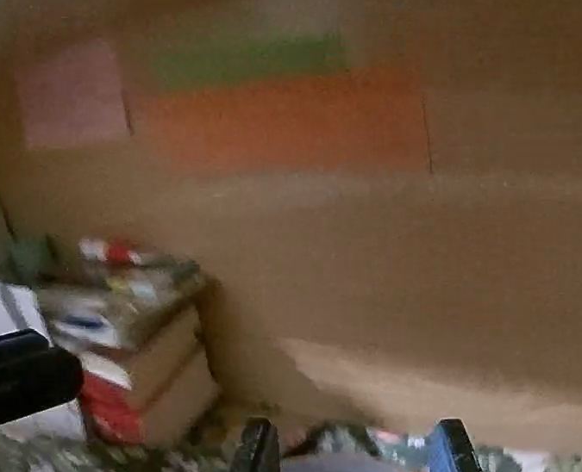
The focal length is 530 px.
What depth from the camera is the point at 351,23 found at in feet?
0.98

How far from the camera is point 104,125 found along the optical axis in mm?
419

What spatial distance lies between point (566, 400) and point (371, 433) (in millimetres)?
147

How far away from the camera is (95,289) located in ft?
1.33

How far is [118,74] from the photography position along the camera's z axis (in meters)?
0.39

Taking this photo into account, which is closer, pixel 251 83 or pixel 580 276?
pixel 580 276

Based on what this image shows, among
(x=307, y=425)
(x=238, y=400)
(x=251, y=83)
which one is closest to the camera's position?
(x=251, y=83)

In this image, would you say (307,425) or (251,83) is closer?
(251,83)

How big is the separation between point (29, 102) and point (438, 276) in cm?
39.5

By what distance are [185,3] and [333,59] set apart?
0.12 metres

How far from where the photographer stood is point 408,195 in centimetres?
32.2

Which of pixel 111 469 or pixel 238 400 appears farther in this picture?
pixel 238 400

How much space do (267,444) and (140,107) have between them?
34.2 centimetres

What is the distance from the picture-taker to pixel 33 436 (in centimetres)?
36.7

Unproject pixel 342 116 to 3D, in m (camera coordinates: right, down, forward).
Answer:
(0.031, -0.074, 0.324)

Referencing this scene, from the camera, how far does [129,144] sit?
1.359 ft

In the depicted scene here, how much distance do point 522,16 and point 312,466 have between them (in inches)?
12.11

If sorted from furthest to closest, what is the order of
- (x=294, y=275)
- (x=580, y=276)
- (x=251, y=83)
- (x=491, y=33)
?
(x=294, y=275) > (x=251, y=83) > (x=580, y=276) > (x=491, y=33)

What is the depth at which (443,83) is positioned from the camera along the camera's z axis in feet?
0.94

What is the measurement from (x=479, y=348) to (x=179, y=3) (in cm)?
31.6

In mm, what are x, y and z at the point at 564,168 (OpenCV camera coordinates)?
(151, -42, 269)

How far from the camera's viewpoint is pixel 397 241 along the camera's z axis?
1.106ft

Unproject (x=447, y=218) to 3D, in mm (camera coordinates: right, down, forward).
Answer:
(94, -12, 315)
